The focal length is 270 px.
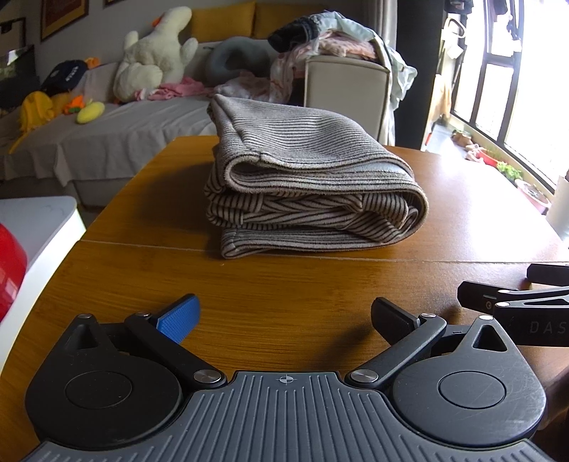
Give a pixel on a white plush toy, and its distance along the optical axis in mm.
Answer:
(153, 68), 1054 mm

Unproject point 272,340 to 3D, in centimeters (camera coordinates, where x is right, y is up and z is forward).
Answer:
(-0.7, -5.9, 14.1)

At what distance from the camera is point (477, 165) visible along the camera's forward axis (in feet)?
1.271

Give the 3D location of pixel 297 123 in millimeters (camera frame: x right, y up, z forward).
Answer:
(11, 96, 217)

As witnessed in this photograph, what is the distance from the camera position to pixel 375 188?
16.4cm

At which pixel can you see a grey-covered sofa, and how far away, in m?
(107,142), 0.821 m

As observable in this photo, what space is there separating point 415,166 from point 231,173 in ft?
0.977

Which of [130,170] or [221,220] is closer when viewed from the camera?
[221,220]

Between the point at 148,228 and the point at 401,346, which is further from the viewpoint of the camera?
the point at 148,228

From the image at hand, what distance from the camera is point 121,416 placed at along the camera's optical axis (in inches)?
1.56

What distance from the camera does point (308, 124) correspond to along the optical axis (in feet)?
0.723

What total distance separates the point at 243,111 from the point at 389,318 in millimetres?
202

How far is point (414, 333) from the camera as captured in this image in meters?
0.081

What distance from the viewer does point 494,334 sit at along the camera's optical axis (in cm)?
6.9

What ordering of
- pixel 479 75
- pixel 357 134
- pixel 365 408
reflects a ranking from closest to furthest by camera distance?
1. pixel 365 408
2. pixel 357 134
3. pixel 479 75

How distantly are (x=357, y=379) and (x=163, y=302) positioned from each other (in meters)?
0.137

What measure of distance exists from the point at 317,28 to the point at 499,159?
2.490 meters

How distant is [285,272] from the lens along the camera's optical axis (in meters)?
0.182

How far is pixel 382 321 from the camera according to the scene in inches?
4.92
